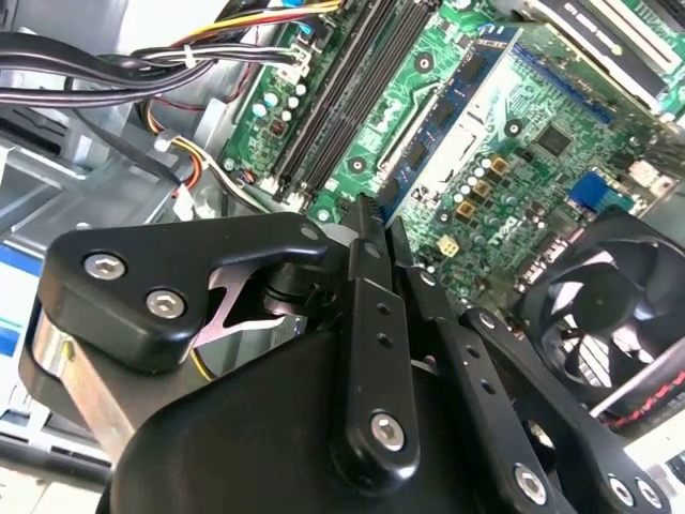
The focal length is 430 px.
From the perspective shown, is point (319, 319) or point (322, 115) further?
point (322, 115)

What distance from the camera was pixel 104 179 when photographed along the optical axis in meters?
0.199

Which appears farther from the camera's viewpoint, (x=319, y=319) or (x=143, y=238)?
(x=319, y=319)

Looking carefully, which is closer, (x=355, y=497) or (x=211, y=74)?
(x=355, y=497)

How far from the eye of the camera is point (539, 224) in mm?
304

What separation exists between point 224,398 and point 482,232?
27.8cm

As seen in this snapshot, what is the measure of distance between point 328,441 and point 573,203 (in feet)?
0.981

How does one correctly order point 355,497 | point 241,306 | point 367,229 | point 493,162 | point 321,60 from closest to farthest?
point 355,497 → point 241,306 → point 367,229 → point 321,60 → point 493,162

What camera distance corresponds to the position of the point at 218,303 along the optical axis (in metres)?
0.097

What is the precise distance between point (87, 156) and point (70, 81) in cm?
10.5

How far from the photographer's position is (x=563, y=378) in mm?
235

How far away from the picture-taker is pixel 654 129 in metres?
0.220

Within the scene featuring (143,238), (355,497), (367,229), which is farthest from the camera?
(367,229)

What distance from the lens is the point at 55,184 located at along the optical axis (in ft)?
0.588

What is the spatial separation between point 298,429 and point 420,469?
2.2 centimetres

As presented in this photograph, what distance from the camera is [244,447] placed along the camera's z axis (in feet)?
0.200

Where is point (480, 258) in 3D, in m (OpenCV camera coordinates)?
(0.107, 0.004, 0.326)

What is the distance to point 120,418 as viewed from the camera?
2.59 inches

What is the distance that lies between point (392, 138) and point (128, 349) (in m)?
0.236

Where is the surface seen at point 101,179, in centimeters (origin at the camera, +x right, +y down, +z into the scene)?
(-11.3, -3.5, 19.8)

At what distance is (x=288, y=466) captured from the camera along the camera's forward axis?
0.201 feet

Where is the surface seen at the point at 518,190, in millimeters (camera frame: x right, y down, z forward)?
(126, -45, 300)

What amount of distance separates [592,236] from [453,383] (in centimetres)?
21.6
